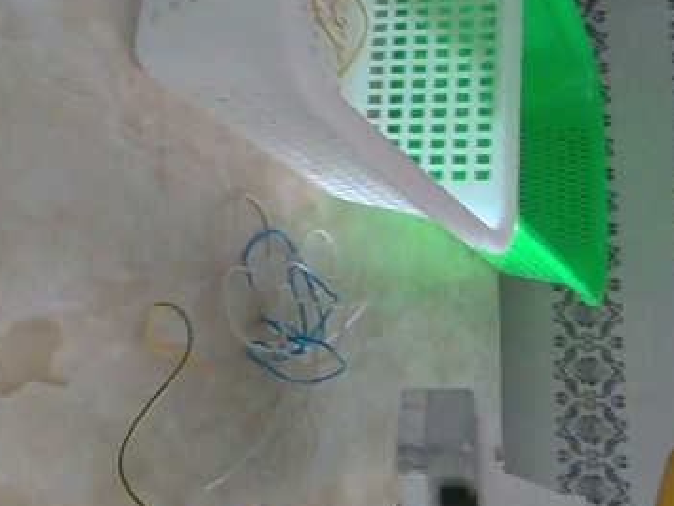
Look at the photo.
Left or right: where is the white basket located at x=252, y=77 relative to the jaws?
left

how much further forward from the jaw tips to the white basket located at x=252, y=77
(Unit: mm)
~199 mm

